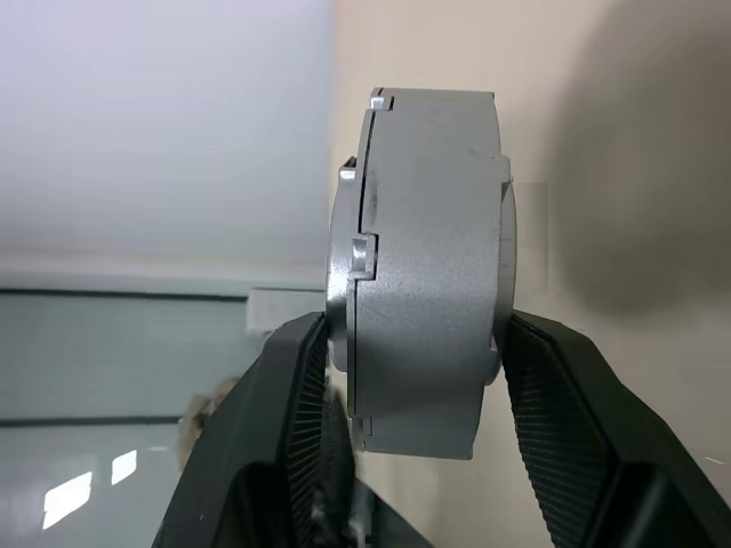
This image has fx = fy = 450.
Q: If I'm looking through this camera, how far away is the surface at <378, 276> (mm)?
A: 87
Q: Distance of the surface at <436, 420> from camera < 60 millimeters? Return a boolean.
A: False
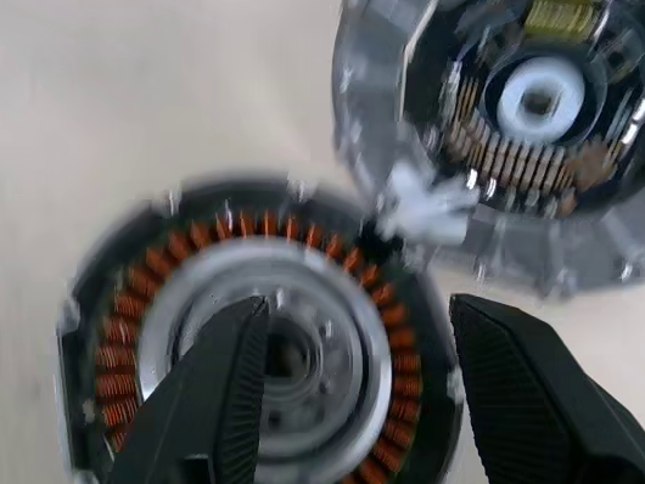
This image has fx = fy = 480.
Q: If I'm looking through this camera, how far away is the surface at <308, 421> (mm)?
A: 107
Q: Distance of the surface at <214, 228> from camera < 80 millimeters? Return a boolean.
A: False
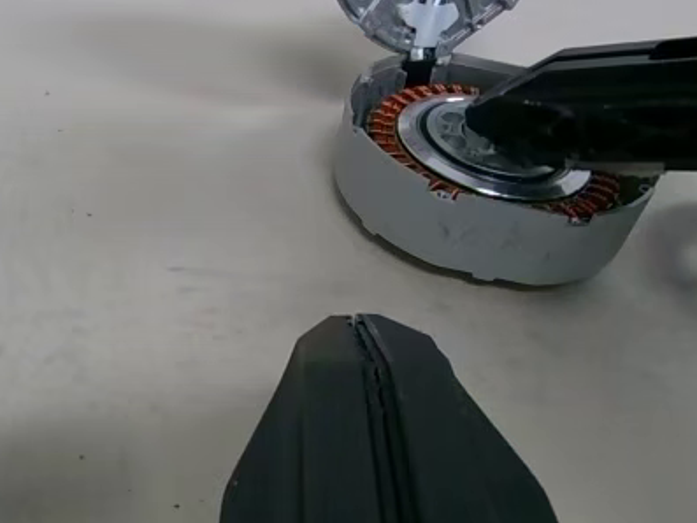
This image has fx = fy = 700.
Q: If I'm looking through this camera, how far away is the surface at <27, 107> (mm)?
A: 222
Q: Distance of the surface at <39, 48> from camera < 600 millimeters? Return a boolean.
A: True
